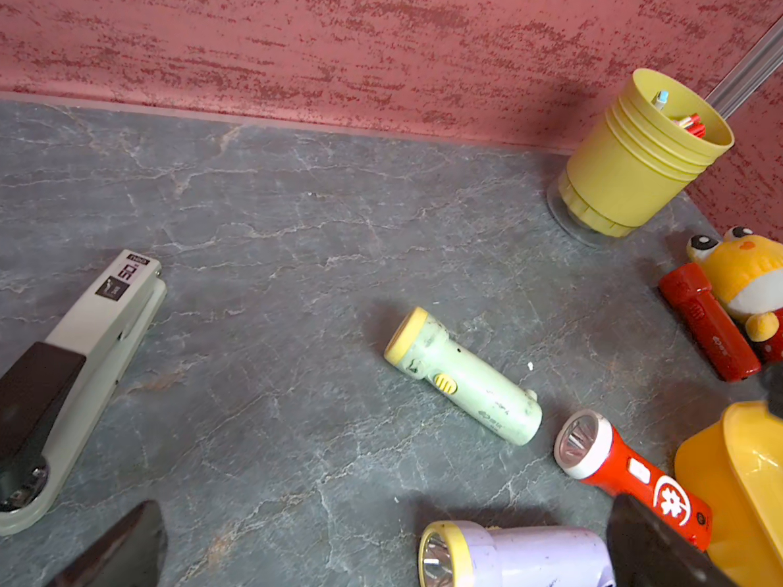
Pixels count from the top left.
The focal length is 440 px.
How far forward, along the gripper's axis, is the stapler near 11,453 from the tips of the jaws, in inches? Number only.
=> 2.9
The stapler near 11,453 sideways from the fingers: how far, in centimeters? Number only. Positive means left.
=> +15.9
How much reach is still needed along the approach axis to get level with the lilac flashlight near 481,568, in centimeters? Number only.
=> 8.3
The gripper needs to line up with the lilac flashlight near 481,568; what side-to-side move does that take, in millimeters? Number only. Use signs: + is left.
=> -51
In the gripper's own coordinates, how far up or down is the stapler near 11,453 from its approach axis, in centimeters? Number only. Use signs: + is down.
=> +6.3
